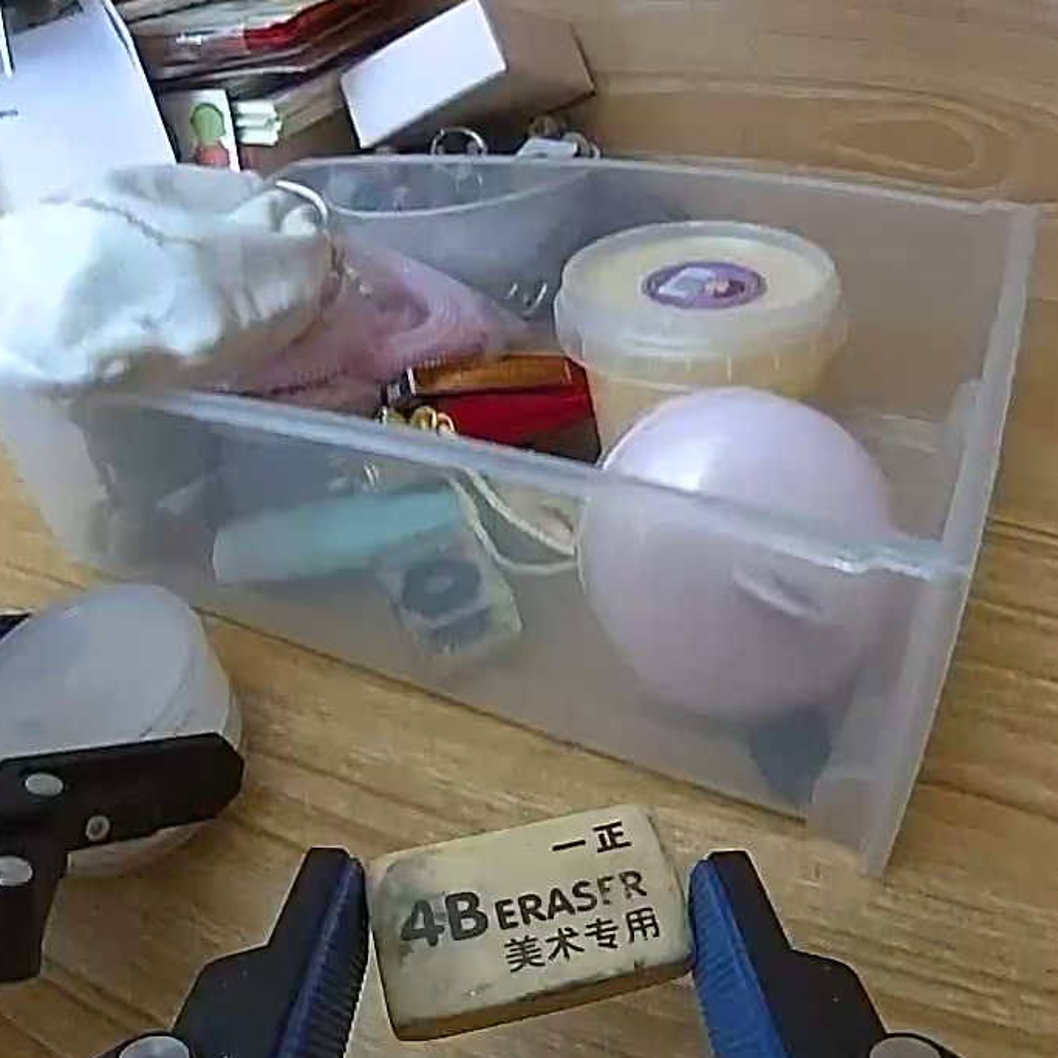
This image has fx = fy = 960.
the eraser estimated length ... 4 centimetres
the container at x=668, y=311 distance from lens ... 20 centimetres
direct distance the eraser at x=565, y=911–the container at x=668, y=311 ... 14 centimetres
